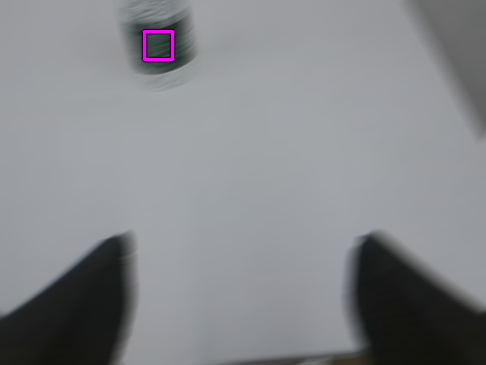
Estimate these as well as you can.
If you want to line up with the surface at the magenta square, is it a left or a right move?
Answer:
left
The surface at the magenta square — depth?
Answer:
17.2 inches
